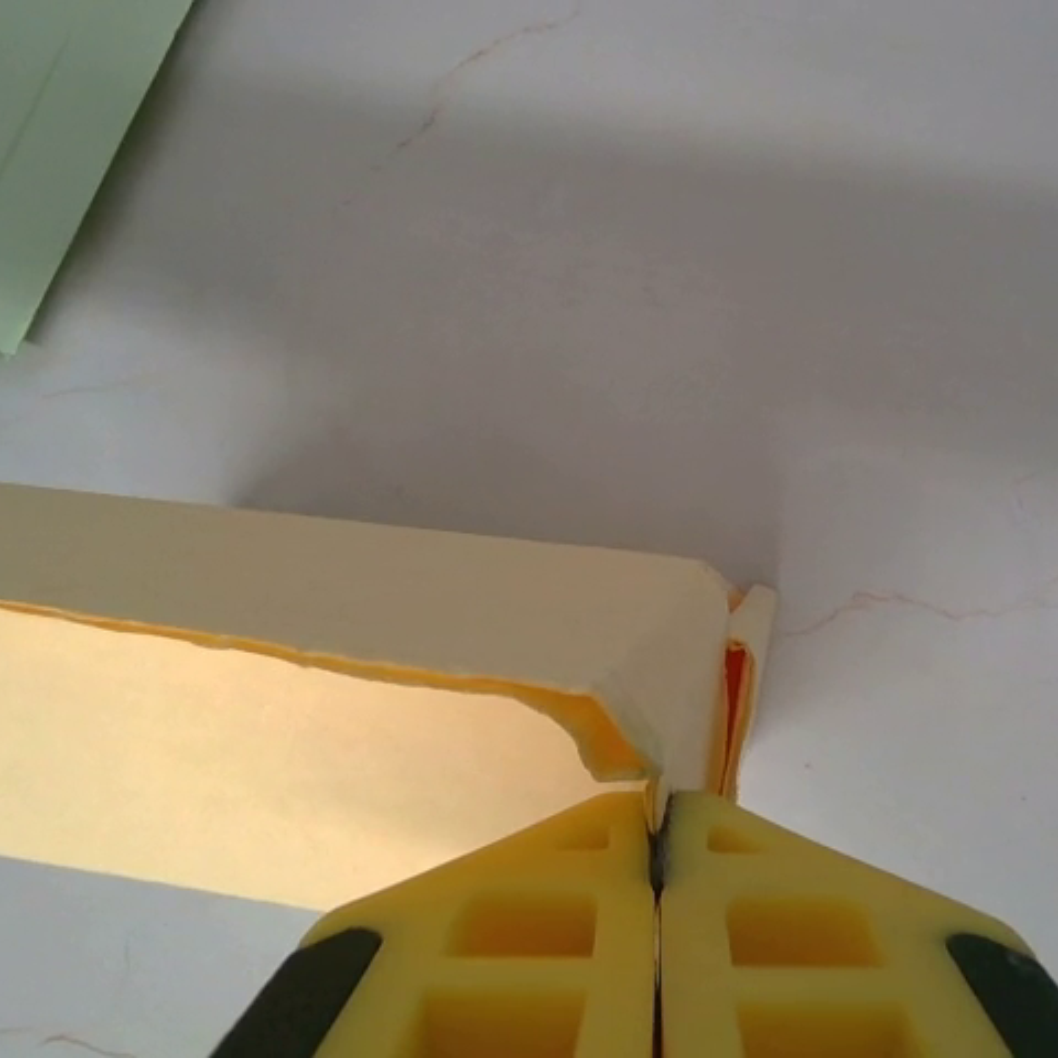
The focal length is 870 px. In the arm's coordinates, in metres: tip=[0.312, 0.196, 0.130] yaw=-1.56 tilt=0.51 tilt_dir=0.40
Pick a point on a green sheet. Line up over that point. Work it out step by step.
Green sheet: at (47, 76)
Where the gripper would land: (757, 670)
Gap right in the picture ≈ -0.206 m
Gap up in the picture ≈ 0.164 m
Picture right, in the arm's axes = (cos(yaw), sin(yaw)) = (cos(-1.56), sin(-1.56)) = (0.011, -1.000)
Picture up, in the arm's axes = (-sin(yaw), cos(yaw)) = (1.000, 0.011)
Move = gap right * picture right + gap up * picture up = -0.206 * (0.011, -1.000) + 0.164 * (1.000, 0.011) = (0.162, 0.208) m
New position = tip + move = (0.312, 0.196) + (0.162, 0.208) = (0.474, 0.404) m
Length of the move = sqrt(0.162^2 + 0.208^2) = 0.264 m
Lined up before the move (within 0.02 m)? 0.264 >= 0.02, so no
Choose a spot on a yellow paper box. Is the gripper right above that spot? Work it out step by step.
Yellow paper box: at (303, 717)
Where the gripper would land: (757, 670)
Gap right in the picture ≈ -0.047 m
Gap up in the picture ≈ 0.011 m (measured in the arm's xy plane; from this camera angle, the point appears below the landing spot)
Picture right, in the arm's axes = (cos(yaw), sin(yaw)) = (cos(-1.56), sin(-1.56)) = (0.011, -1.000)
Picture up, in the arm's axes = (-sin(yaw), cos(yaw)) = (1.000, 0.011)
Move = gap right * picture right + gap up * picture up = -0.047 * (0.011, -1.000) + 0.011 * (1.000, 0.011) = (0.010, 0.047) m
New position = tip + move = (0.312, 0.196) + (0.010, 0.047) = (0.322, 0.243) m
Length of the move = sqrt(0.010^2 + 0.047^2) = 0.048 m
Lined up (within 0.02 m)? 0.048 >= 0.02, so no
